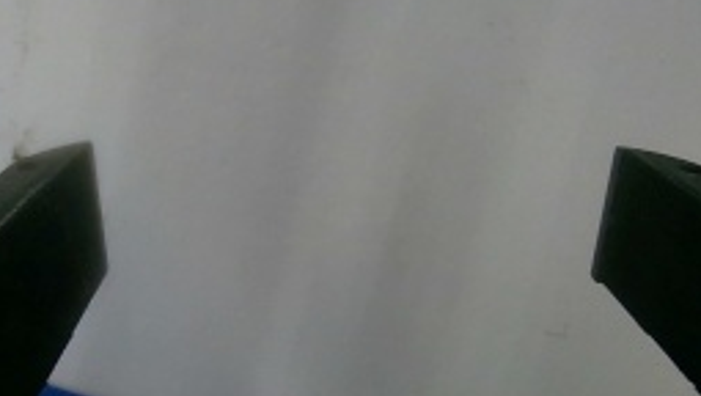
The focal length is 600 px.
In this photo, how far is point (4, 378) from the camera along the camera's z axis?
0.071 meters

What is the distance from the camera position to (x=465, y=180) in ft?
0.632

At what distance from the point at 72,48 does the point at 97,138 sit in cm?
3.3

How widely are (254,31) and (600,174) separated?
11.7 centimetres

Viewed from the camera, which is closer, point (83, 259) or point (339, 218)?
point (83, 259)

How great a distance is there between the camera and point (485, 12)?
7.22 inches

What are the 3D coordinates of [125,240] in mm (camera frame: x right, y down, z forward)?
(-80, 15, 206)

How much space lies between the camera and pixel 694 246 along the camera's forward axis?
0.274 feet

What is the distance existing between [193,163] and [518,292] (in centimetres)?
11.4

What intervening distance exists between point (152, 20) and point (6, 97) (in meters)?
0.063

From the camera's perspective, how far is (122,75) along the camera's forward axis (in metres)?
0.196

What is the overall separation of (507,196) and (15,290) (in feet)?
0.495

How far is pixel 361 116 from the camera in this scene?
19.2 cm

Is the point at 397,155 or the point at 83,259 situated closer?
the point at 83,259

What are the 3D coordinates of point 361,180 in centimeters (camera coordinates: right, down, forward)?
(0.3, -0.6, 19.5)

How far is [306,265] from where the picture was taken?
202mm

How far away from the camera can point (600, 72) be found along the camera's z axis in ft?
0.605

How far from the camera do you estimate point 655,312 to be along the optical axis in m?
0.092

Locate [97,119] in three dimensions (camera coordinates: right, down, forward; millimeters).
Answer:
(-89, -27, 199)

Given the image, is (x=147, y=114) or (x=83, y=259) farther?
(x=147, y=114)

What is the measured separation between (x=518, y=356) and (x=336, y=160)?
8.5 centimetres
